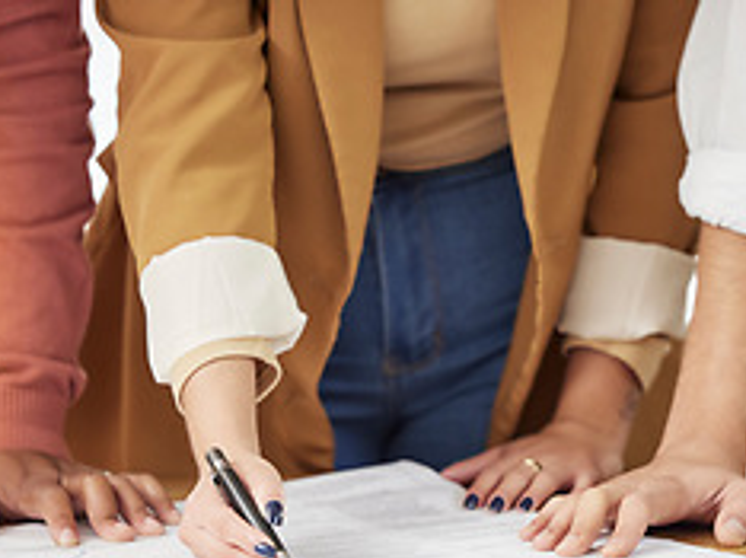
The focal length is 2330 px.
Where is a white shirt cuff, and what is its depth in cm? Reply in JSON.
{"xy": [215, 298], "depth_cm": 195.9}
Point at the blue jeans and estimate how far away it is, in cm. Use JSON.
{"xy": [428, 317], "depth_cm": 229.8}
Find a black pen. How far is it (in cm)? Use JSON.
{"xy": [250, 514], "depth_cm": 180.2}
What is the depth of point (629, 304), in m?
2.227
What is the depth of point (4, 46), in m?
2.139
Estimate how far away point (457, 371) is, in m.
2.325
